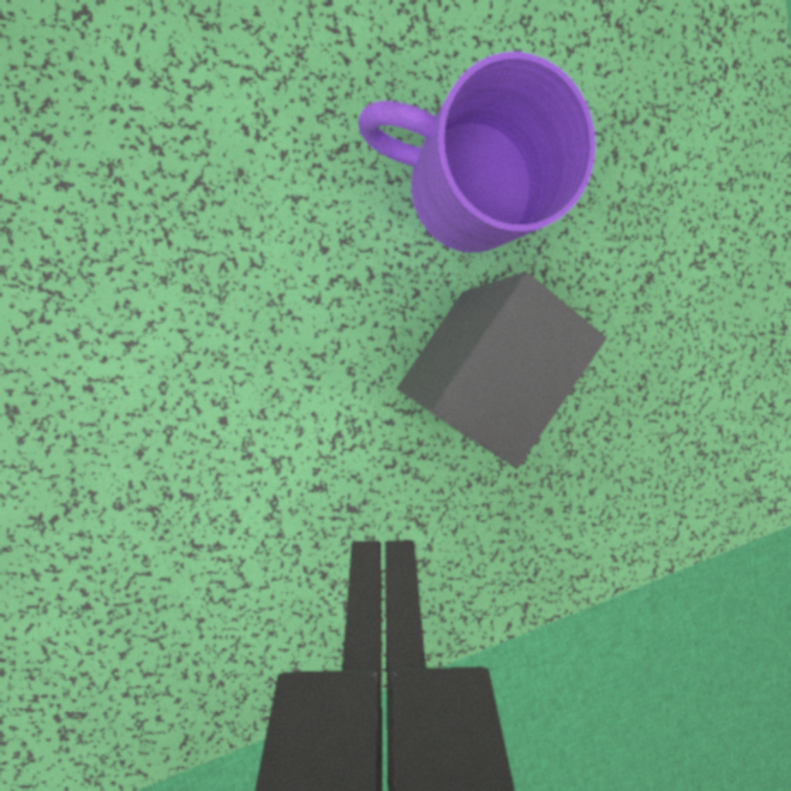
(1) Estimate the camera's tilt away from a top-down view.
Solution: 13°.
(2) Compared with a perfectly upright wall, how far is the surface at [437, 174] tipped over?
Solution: 1°.
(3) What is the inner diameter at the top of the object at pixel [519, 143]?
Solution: 0.073 meters.
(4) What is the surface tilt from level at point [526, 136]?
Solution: 88°.
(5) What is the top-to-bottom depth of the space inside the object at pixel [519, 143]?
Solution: 0.060 meters.
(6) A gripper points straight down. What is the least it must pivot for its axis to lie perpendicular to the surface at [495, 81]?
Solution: 90°.
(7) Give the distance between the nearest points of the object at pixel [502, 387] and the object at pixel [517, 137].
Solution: 0.022 meters.
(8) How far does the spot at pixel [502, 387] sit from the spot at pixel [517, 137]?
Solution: 0.163 meters.
